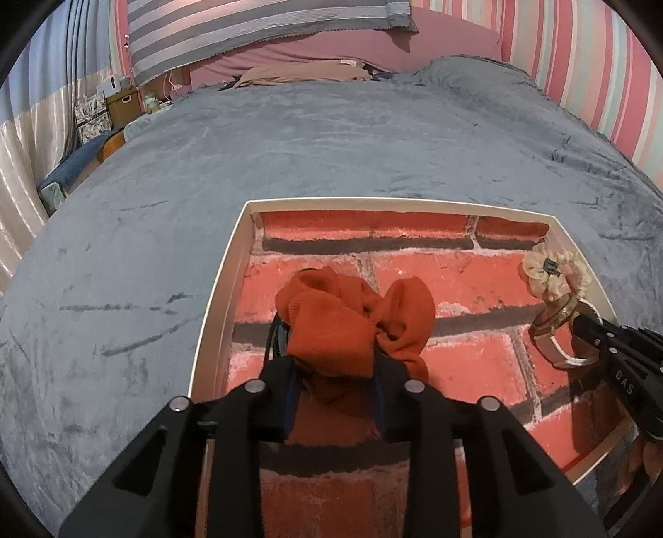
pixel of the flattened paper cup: Flattened paper cup not found
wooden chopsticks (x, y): Not in the image
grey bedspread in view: Y
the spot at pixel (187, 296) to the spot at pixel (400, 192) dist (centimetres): 23.8
